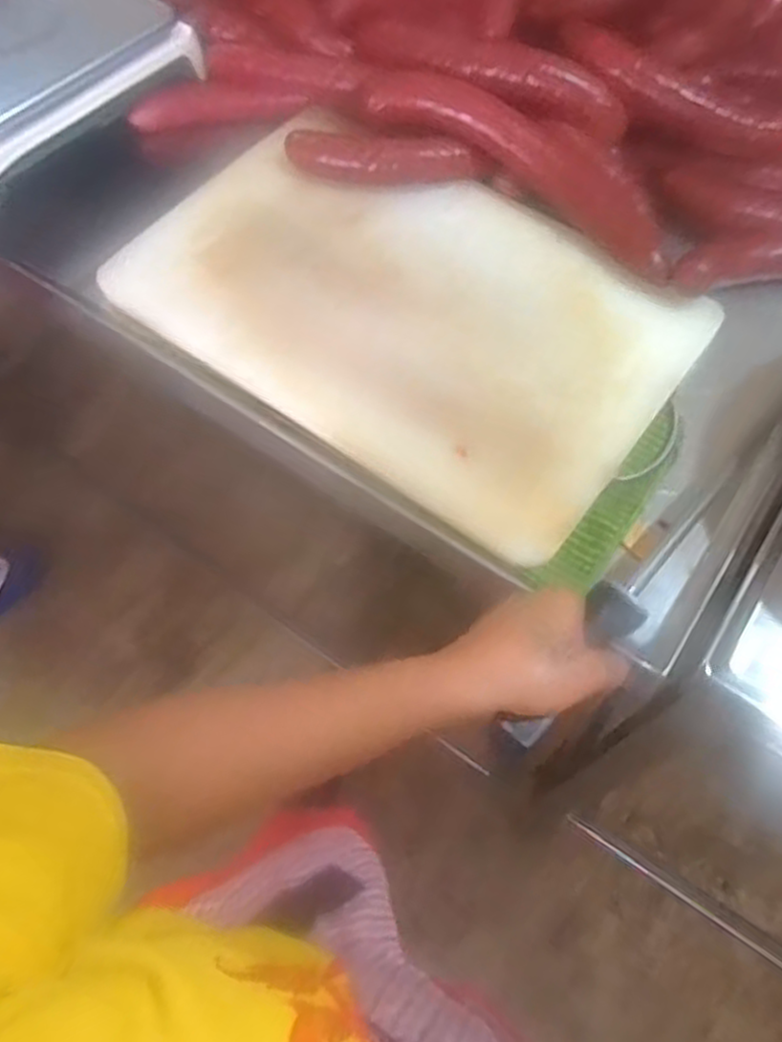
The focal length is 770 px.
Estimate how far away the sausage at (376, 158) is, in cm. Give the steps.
Edge pixels: (284, 153), (494, 166)
True size ≈ 18.5 cm
Apparent size = √((494 - 284)² + (166 - 153)²) = 210 px
Depth = focal length · true size / apparent size = 770 · 18.5 / 210 = 67.8 cm
